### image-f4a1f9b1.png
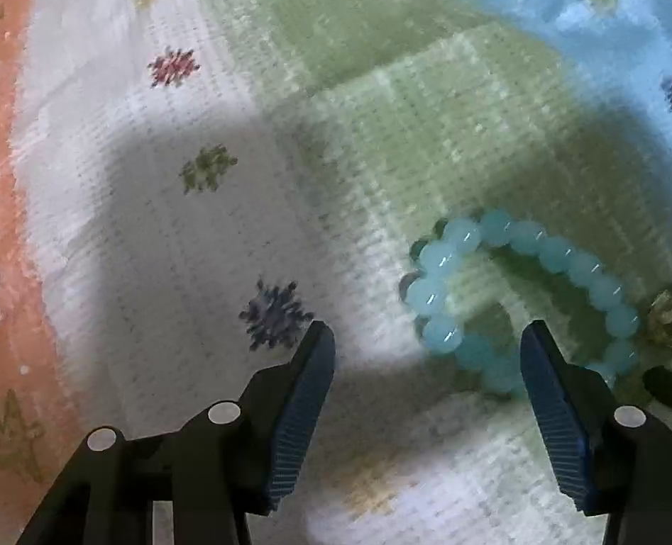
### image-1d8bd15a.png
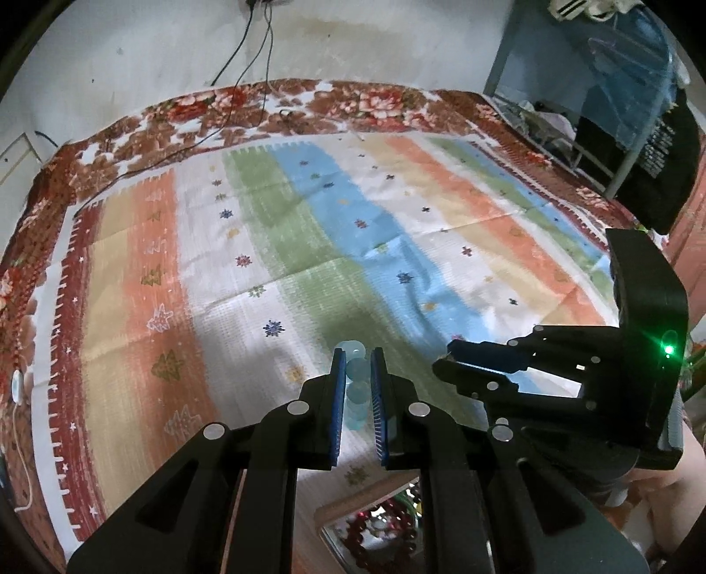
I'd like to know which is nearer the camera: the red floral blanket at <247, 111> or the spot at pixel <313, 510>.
The spot at pixel <313, 510>
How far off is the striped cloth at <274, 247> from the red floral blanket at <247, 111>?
61.0 cm
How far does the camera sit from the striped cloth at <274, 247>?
36.2 cm
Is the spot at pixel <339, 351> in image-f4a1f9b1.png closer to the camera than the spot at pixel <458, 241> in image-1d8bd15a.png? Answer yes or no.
Yes
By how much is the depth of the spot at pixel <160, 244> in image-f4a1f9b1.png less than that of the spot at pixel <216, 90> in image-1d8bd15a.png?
50.1 cm
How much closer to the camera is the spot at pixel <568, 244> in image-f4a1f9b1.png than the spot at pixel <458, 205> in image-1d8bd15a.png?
39.0 cm
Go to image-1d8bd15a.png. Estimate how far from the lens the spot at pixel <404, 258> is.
39.0 cm
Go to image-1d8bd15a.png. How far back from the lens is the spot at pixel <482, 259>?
42.3 cm
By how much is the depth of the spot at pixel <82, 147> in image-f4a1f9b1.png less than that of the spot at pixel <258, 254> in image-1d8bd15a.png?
19.3 cm
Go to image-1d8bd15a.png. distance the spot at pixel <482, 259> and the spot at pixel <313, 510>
42.8 cm
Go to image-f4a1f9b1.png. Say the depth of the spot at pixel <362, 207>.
13.6 cm
